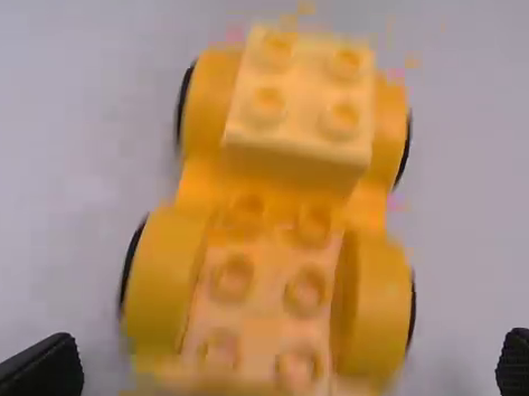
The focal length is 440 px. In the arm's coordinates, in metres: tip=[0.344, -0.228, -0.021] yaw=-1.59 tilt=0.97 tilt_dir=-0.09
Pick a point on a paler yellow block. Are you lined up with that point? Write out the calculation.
Paler yellow block: at (302, 97)
Where the gripper would land if it went straight down: (291, 356)
Gap right in the image ≈ 0.001 m
Gap up in the image ≈ 0.052 m
Image right, in the arm's axes = (cos(yaw), sin(yaw)) = (cos(-1.59), sin(-1.59)) = (-0.019, -1.000)
Image up, in the arm's axes = (-sin(yaw), cos(yaw)) = (1.000, -0.019)
Move = gap right × image right + gap up × image up = 0.001 × (-0.019, -1.000) + 0.052 × (1.000, -0.019) = (0.052, -0.002) m
Target = tip + move = (0.344, -0.228) + (0.052, -0.002) = (0.396, -0.230) m
Length of the move = √(0.052² + (-0.002)²) = 0.052 m
Lined up (within 0.02 m)? 0.052 ≥ 0.02, so no
